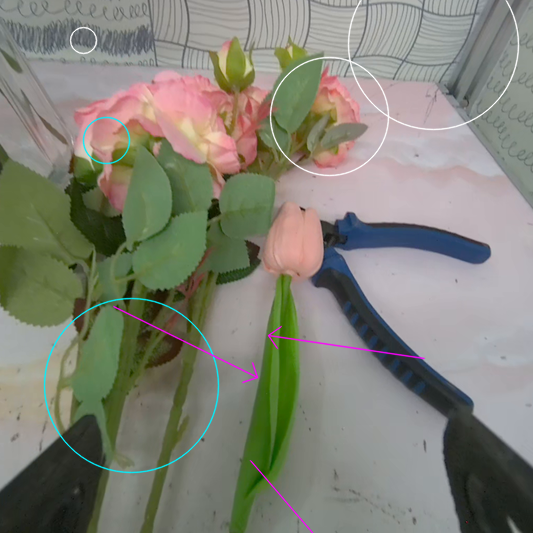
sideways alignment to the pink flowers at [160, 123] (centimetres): left by 5
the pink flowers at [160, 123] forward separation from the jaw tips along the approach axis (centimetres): 11
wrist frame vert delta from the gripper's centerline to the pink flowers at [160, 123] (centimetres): up by 6
